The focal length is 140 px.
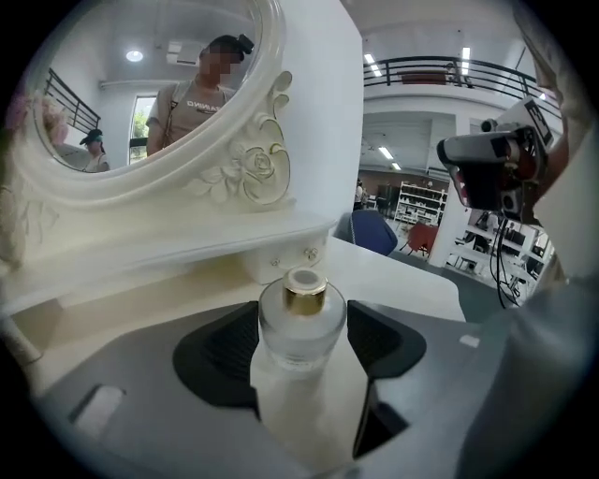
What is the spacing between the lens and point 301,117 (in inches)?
13.47

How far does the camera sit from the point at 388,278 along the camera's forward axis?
25.6 cm

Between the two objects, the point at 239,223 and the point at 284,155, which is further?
the point at 284,155

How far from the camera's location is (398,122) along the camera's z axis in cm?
207.0

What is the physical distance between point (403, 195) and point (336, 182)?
3.702m

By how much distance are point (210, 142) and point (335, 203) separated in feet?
1.744

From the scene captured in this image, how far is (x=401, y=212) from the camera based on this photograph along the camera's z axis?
3.179m

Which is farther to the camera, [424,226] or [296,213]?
[424,226]

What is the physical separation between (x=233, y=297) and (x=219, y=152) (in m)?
0.237

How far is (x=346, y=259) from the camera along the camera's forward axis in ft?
1.048

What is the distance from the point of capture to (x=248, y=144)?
227 millimetres

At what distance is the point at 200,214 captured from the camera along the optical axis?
212 millimetres

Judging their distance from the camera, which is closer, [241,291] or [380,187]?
[241,291]

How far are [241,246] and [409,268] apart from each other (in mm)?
369

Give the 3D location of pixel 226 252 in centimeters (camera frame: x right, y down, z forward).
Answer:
(-8.7, 1.7, 15.3)

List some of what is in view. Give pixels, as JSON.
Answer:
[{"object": "gold collar", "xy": [306, 291]}]

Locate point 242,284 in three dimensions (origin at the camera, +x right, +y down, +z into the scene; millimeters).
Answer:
(-97, 79, 218)

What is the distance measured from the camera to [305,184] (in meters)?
0.441
